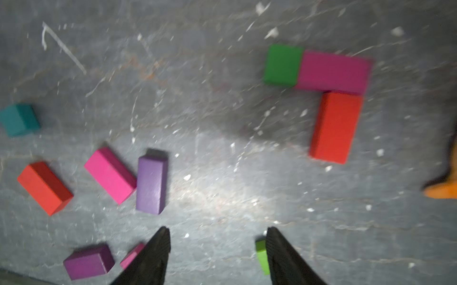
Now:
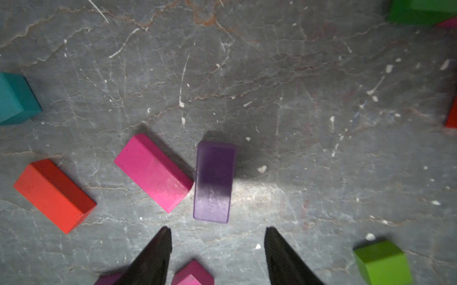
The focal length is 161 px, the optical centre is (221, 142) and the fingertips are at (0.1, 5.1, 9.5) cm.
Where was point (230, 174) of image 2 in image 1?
[159, 180]
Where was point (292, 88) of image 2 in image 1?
[205, 122]
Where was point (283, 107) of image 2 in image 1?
[199, 135]
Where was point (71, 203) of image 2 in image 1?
[54, 194]
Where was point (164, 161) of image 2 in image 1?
[118, 168]
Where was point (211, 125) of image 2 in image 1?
[152, 144]
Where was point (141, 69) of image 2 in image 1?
[106, 104]
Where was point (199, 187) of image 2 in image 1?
[139, 188]
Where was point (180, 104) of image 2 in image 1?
[131, 128]
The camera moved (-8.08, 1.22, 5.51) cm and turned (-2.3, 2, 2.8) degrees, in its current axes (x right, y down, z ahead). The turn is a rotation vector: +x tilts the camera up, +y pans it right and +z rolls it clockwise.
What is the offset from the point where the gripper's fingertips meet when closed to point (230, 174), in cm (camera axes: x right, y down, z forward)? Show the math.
Same point in image 1: (159, 180)
Lens distortion: small
Without the rotation = (159, 180) rotated by (2.3, -2, -2.8) degrees = (155, 177)
Shift in x = 155 - 230 = -75 px
Pixels from centre = 155 - 221 = -66 px
Depth = (focal length × move right - pixels from centre × move ahead) / shift = (161 × (-8.08) - (-66) × 5.51) / (-75) = (-1300.88 - (-363.66)) / (-75) = -937.22 / (-75) = 12.5 cm
Right of the camera ≈ 0.7 cm
Down from the camera ≈ 2.3 cm
From the fingertips = (right, down, depth) - fingertips = (0.7, 2.3, 12.5) - (0.1, 5.1, 9.5) = (0.6, -2.8, 3.0) cm
Between the fingers? no
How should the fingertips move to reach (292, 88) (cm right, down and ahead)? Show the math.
Same point in image 1: (205, 122)
Lens distortion: small
Without the rotation = (205, 122) rotated by (2.3, -2, -2.8) degrees = (198, 116)
Shift in x = 198 - 292 = -94 px
Pixels from centre = 198 - 221 = -23 px
Depth = (focal length × move right - pixels from centre × move ahead) / shift = (161 × (-8.08) - (-23) × 5.51) / (-94) = (-1300.88 - (-126.73)) / (-94) = -1174.15 / (-94) = 12.5 cm
Right of the camera ≈ 5.5 cm
Down from the camera ≈ -3.9 cm
From the fingertips = (right, down, depth) - fingertips = (5.5, -3.9, 12.5) - (0.1, 5.1, 9.5) = (5.4, -9.0, 3.0) cm
Between the fingers? no
